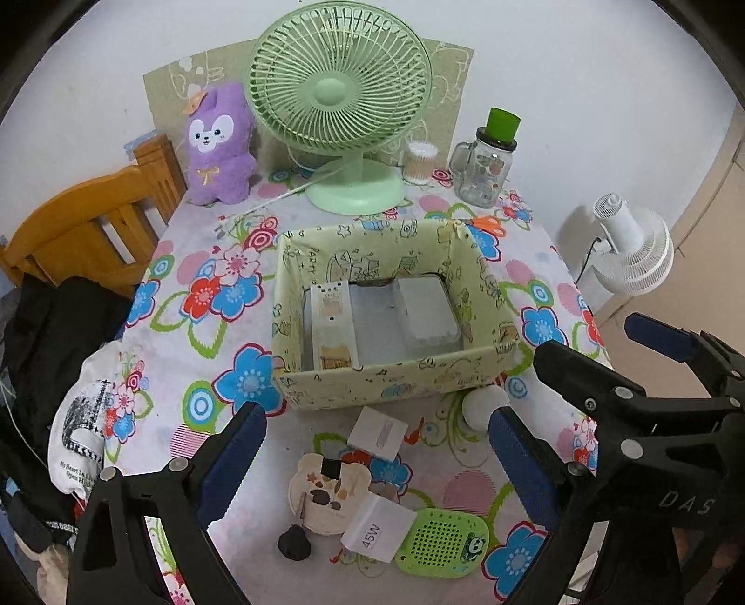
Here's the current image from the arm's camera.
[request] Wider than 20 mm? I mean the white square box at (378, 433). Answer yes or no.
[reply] yes
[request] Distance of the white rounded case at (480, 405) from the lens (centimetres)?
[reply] 26.7 cm
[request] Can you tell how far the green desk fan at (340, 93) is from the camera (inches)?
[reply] 8.8 in
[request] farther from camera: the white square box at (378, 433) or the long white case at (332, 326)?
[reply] the long white case
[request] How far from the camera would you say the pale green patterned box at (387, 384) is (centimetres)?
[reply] 21.7 cm
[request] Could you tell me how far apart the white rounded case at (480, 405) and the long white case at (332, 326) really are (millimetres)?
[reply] 171 mm
